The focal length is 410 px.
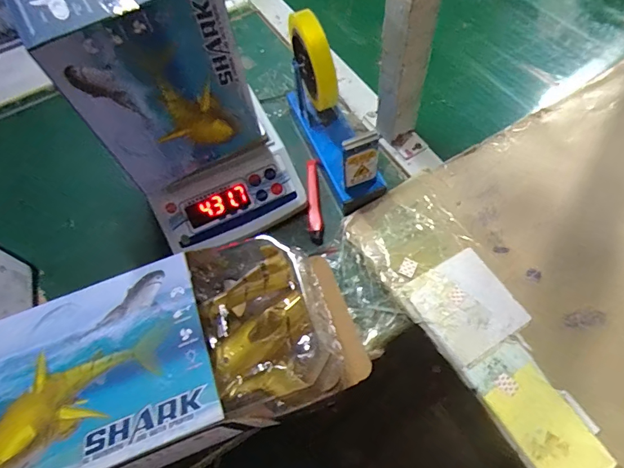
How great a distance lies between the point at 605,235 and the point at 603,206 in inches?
1.60

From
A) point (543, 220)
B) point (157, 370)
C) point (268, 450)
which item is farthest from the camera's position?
point (268, 450)

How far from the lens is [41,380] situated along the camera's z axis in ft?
1.14

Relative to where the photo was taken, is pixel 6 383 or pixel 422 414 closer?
pixel 6 383

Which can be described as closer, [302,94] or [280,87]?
[302,94]

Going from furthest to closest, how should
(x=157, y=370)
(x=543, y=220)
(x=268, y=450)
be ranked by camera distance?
1. (x=268, y=450)
2. (x=543, y=220)
3. (x=157, y=370)

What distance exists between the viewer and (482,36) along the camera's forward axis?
0.66 meters

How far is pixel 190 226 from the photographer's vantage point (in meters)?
0.50

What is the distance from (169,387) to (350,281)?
221 millimetres

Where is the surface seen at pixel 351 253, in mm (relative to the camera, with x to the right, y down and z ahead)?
(47, 23, 491)

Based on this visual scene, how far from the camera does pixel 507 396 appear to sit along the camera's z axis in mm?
407

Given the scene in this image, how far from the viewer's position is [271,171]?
0.51m

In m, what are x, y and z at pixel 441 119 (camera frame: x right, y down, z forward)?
(0.186, -0.165, 0.583)

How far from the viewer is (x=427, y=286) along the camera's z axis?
18.13 inches

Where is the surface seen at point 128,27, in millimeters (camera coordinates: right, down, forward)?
(-140, -159, 315)

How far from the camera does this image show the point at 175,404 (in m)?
0.33

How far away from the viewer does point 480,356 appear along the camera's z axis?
0.42 meters

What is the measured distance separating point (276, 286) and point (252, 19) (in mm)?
514

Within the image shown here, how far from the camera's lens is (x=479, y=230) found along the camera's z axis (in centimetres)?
49.2

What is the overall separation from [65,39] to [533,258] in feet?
1.63

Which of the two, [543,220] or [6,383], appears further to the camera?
[543,220]

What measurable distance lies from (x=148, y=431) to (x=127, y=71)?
0.951 ft

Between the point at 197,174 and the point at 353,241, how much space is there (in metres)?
0.20
